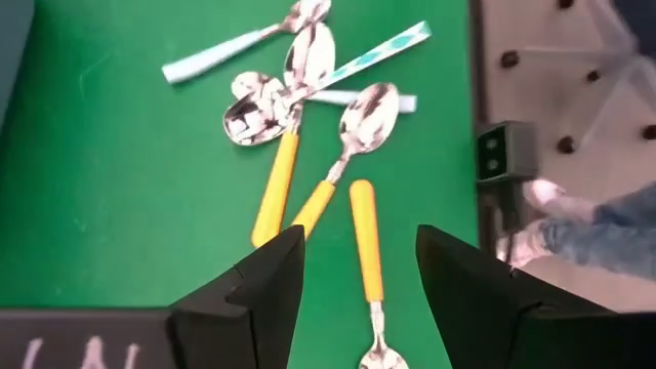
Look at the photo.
how far should the hand go to the side and up or down to be in front of the light blue-handled spoon near column 221, row 53
(a) 104 mm to the right / 67 mm up
(b) 104 mm to the left / 67 mm down
(c) 104 mm to the right / 67 mm down
(d) 104 mm to the left / 67 mm up
d
how to center the jaws on the patterned teal-green spoon near column 379, row 51? left or right, up or down, how much
(a) 32 mm to the right / 68 mm up
(b) 32 mm to the left / 68 mm down
(c) 32 mm to the left / 68 mm up
(d) 32 mm to the right / 68 mm down
a
170 mm forward along the gripper axis — would that still leave it short of the patterned teal-green spoon near column 379, row 51?
(a) Yes
(b) No
a
In the direction the gripper is pointing, how far off is the light blue-handled spoon near column 221, row 53?
(a) 208 mm
(b) 76 mm
(c) 126 mm
(d) 343 mm
a
